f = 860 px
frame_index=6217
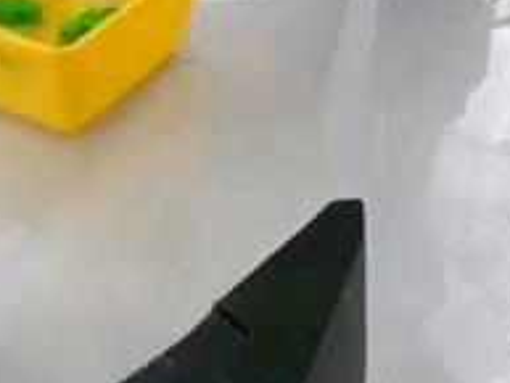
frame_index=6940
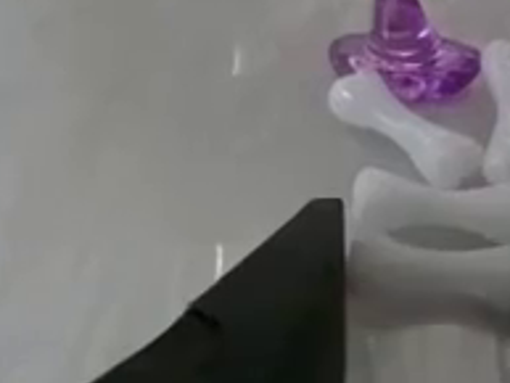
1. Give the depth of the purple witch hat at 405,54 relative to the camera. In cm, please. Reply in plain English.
12.5 cm or so.
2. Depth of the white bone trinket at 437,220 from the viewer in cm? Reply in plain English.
The camera is 11.0 cm from the white bone trinket at 437,220.
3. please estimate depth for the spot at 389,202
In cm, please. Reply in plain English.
It's roughly 11.2 cm from the lens.
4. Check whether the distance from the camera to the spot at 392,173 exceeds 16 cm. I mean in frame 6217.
yes
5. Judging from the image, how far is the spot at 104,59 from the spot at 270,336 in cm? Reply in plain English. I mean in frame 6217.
Estimated: 33.0 cm.
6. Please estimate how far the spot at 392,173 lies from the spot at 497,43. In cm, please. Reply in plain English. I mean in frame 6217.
12.9 cm
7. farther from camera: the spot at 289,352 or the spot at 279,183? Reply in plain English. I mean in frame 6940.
The spot at 279,183, it's more distant.
